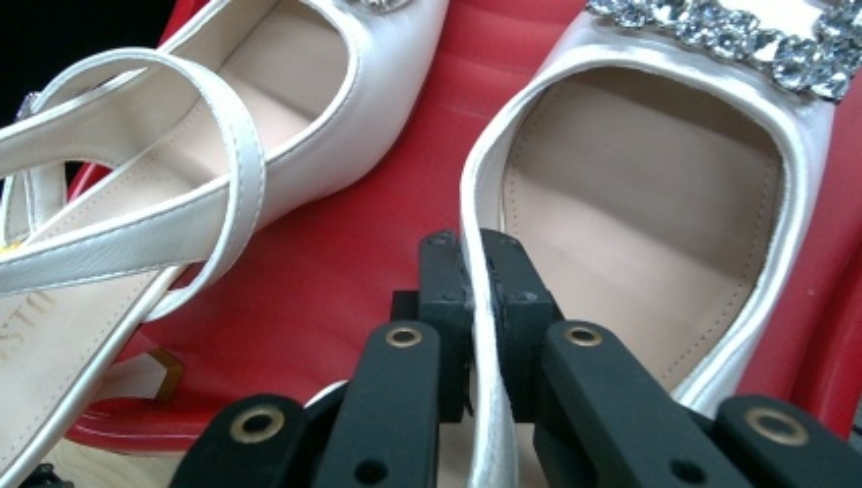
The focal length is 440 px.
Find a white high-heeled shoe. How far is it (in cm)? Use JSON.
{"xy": [305, 72], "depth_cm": 15.6}
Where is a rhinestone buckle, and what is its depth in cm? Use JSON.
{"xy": [812, 66], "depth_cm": 8.8}
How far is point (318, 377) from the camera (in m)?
0.158
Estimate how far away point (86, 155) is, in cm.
13.1
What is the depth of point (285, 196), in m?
0.125
